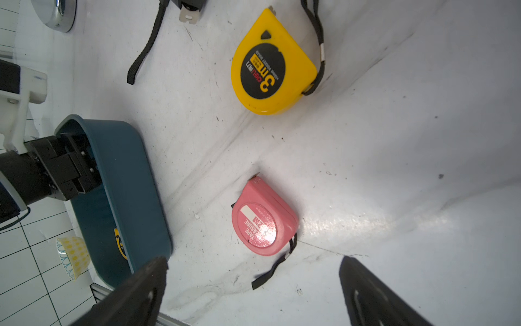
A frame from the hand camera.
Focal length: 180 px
[request] how far do I still have to push forward to be even with the pink measure located at (x=263, y=217)
[reply] 2.5 inches
[request] Q: lateral offset of the pink measure located at (x=263, y=217) from the end effector's fingertips.
[reply] 0.3 inches to the right
